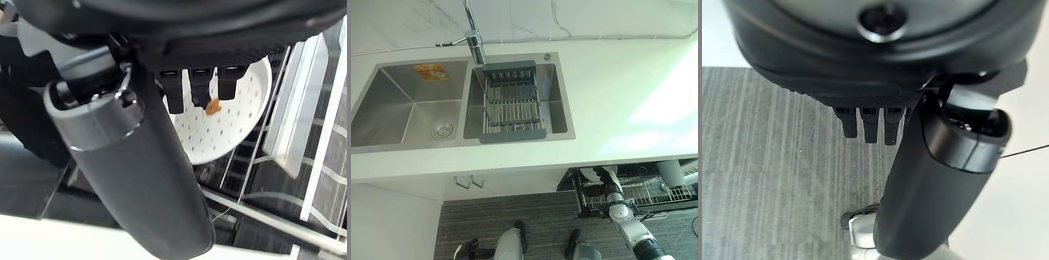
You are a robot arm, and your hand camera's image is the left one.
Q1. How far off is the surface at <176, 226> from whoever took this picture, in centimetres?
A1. About 9.9 centimetres.

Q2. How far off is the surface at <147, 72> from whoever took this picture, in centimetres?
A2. About 7.4 centimetres.

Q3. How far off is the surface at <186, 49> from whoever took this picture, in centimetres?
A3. About 6.5 centimetres.

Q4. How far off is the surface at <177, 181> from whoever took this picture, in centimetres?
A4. About 8.8 centimetres.

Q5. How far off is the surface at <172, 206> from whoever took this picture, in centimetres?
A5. About 9.2 centimetres.

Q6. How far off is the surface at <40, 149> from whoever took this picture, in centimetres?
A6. About 15.3 centimetres.

